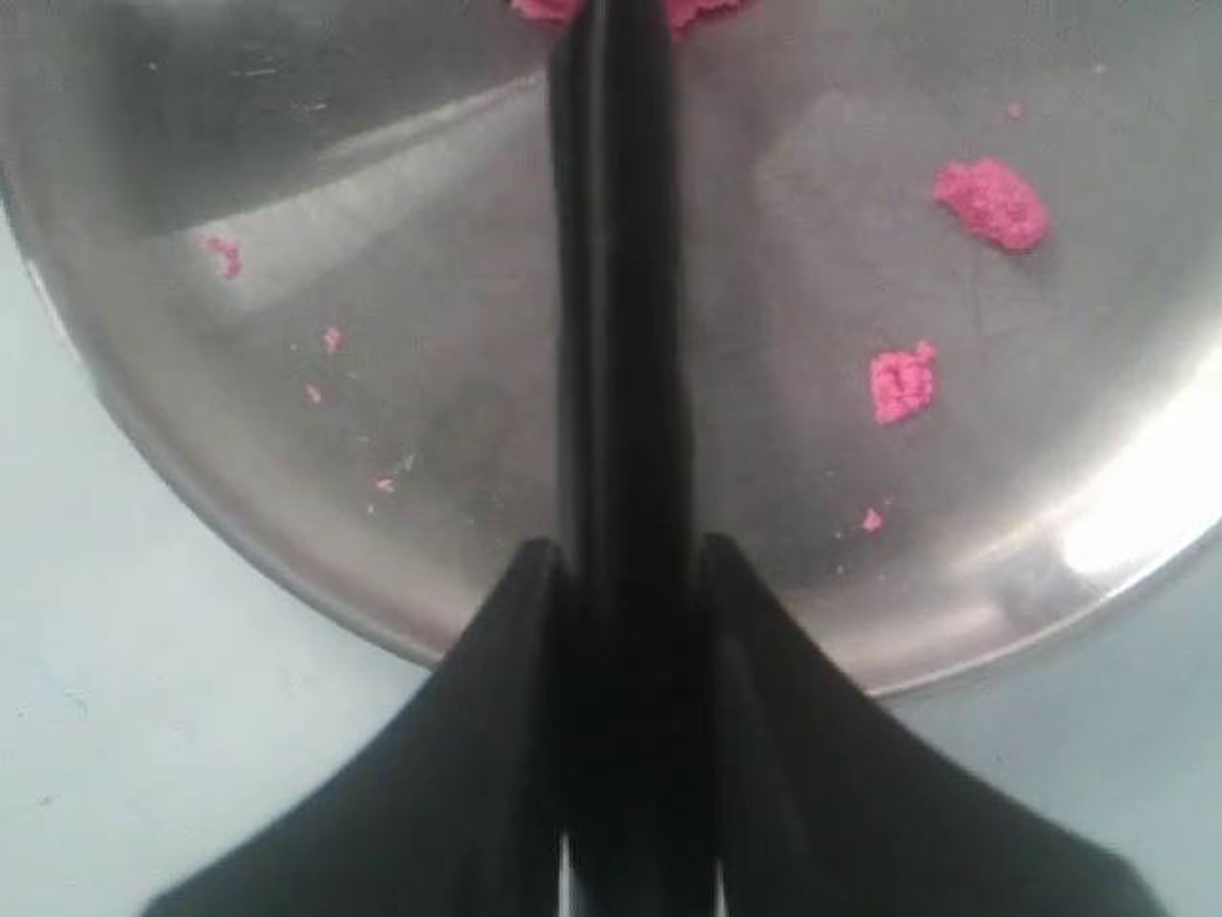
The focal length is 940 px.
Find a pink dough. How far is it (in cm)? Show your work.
Location: (990, 199)
Edges: (953, 163), (1034, 244)
Size in the image = √((1034 - 953)² + (244 - 163)²) = 115 px
True size ≈ 2.0 cm
Distance = focal length × true size / size in the image = 940 × 2.0 / 115 = 16.3 cm
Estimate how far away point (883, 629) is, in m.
0.179
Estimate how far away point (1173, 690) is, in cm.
17.5
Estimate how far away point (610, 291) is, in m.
0.107
